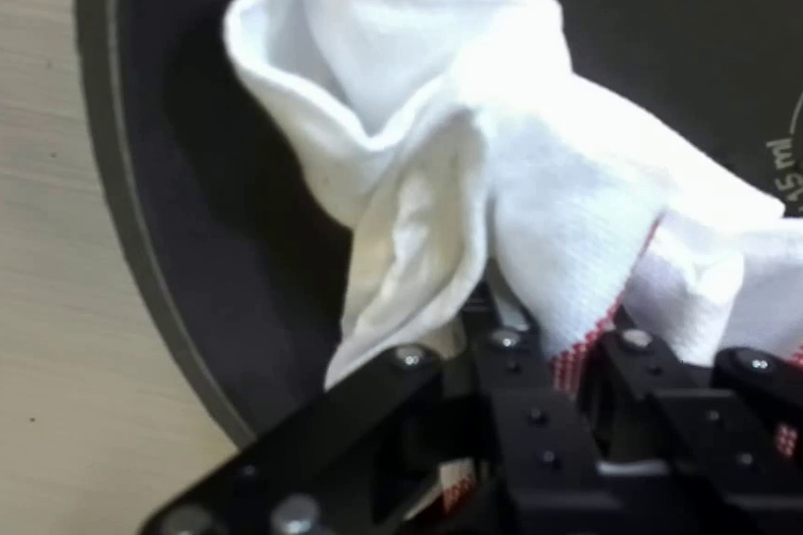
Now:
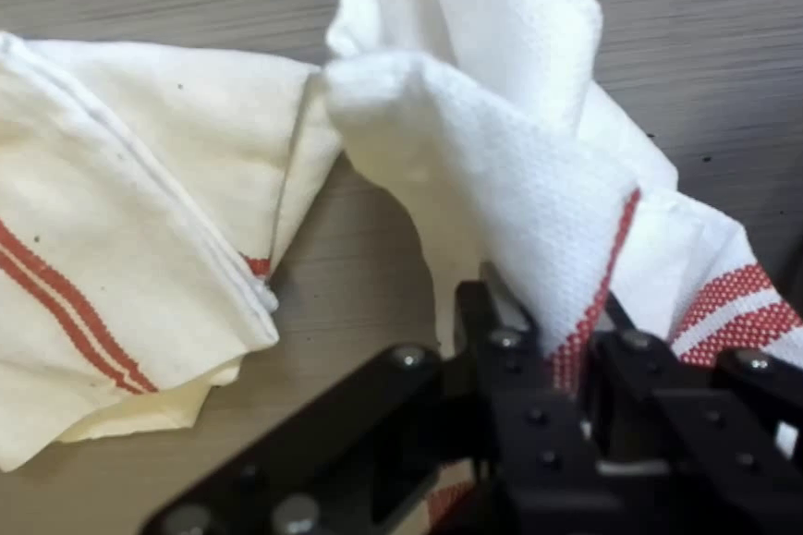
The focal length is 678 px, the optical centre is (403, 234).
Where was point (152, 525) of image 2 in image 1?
on the gripper
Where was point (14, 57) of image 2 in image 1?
out of view
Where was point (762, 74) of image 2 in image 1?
out of view
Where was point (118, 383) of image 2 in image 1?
out of view
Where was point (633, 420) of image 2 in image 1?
on the gripper
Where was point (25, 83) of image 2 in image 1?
out of view
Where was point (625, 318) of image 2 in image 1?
moved
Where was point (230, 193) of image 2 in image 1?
out of view
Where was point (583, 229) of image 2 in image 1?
moved
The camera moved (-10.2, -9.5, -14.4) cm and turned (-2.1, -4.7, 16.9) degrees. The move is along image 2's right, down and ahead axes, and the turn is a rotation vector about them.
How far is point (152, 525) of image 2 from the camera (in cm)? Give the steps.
Match in image 1: it moves with the camera, so can't triangulate
Estimated depth ≈ 8.2 cm
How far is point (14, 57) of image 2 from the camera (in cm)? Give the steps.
Match in image 1: out of view, so can't triangulate
Estimated depth ≈ 21.0 cm
